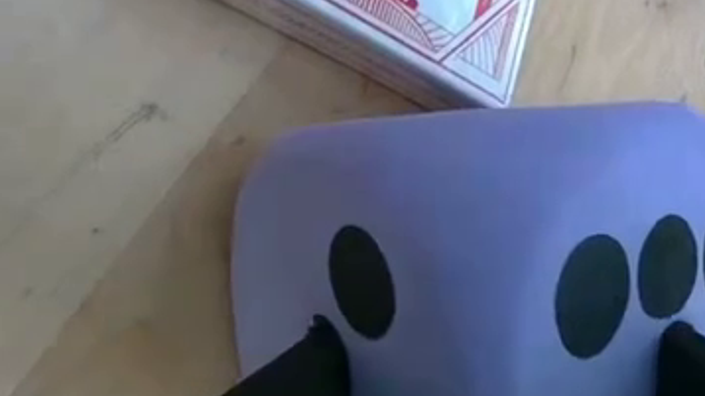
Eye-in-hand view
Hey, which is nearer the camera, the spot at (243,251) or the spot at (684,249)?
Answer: The spot at (684,249)
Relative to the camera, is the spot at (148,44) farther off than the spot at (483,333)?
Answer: Yes
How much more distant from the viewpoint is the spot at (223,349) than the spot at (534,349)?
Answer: 5.0 cm
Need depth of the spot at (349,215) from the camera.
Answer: 9.5 cm
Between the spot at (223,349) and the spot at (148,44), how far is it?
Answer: 5.8 cm
